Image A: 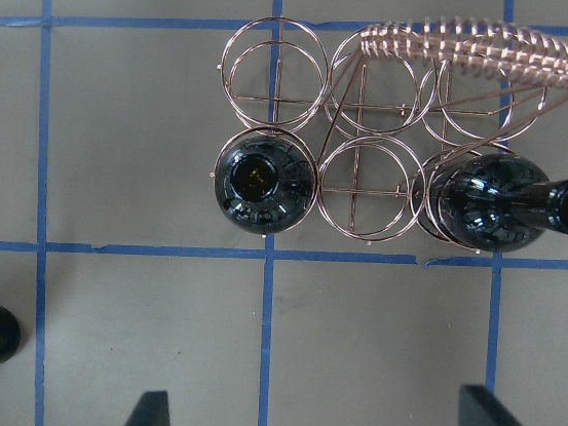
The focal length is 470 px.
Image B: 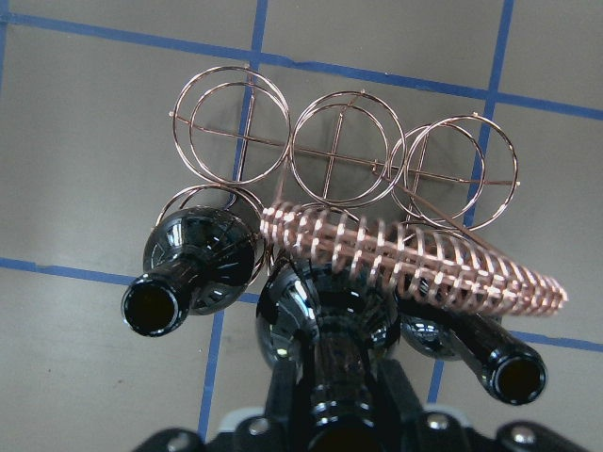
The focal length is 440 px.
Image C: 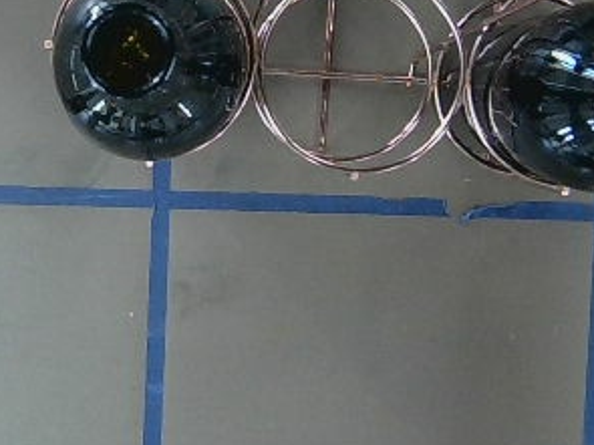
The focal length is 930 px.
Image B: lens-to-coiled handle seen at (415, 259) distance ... 11.7 centimeters
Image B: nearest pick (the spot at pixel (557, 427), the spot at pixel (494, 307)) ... the spot at pixel (494, 307)
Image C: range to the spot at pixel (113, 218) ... 50.0 centimeters
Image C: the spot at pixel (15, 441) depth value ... 51.3 centimeters
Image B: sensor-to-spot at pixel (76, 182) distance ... 43.2 centimeters
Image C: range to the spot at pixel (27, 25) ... 48.1 centimeters
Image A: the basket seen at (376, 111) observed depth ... 49.4 centimeters
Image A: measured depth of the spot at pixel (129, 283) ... 50.6 centimeters
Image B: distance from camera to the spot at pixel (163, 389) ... 46.1 centimeters
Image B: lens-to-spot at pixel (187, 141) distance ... 43.0 centimeters
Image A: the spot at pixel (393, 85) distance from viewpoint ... 49.3 centimeters
